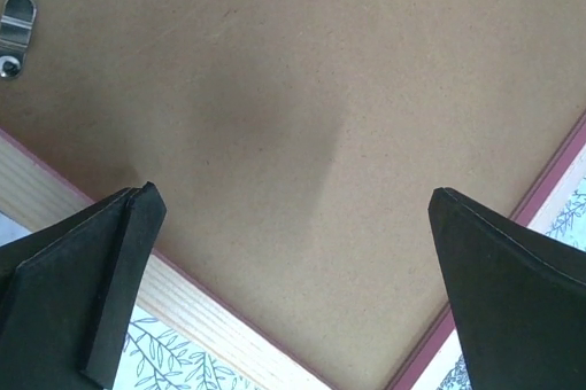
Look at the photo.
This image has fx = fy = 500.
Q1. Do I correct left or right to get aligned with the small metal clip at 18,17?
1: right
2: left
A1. 2: left

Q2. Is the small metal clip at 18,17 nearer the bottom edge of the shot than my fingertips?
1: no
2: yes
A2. 1: no

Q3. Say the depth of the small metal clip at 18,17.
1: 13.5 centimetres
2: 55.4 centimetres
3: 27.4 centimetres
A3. 1: 13.5 centimetres

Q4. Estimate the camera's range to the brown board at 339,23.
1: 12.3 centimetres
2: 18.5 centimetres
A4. 2: 18.5 centimetres

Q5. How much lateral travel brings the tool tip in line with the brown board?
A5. Right: 1.8 centimetres.

